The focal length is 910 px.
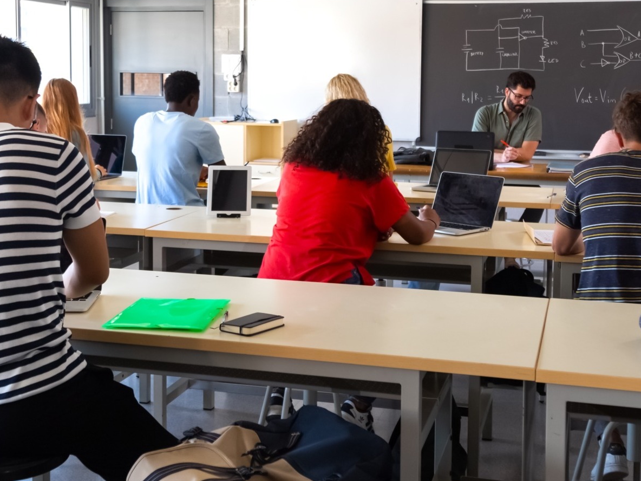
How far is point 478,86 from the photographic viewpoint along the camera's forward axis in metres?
7.08

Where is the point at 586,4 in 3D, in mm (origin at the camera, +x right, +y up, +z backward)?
(1956, 1732, -6730)

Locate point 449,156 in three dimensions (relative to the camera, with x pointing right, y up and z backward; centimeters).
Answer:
(62, 40, -439)

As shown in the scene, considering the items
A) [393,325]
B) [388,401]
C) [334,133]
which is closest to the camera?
[393,325]

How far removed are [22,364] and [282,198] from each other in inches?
53.7

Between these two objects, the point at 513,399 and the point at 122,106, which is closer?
the point at 513,399

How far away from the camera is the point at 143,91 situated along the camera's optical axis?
8.07 meters

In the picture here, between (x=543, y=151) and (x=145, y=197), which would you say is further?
(x=543, y=151)

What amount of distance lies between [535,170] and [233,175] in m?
2.14

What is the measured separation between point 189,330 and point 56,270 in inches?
12.8

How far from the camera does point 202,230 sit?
3.45 metres

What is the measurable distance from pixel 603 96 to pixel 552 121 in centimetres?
41

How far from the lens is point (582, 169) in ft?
8.50

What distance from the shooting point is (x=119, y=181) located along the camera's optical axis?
5.31 meters

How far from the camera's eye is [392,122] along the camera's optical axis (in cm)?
728

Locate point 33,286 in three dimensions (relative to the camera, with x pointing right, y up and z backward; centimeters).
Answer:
(-53, -9, -171)

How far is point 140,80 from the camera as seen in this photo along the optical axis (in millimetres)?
8073

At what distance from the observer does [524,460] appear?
1.97m

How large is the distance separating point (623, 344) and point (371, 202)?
117 cm

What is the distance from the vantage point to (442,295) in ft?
7.78

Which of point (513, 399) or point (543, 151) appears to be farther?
point (543, 151)

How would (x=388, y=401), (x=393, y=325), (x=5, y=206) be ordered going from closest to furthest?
1. (x=5, y=206)
2. (x=393, y=325)
3. (x=388, y=401)

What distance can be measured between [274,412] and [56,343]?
57.1 inches
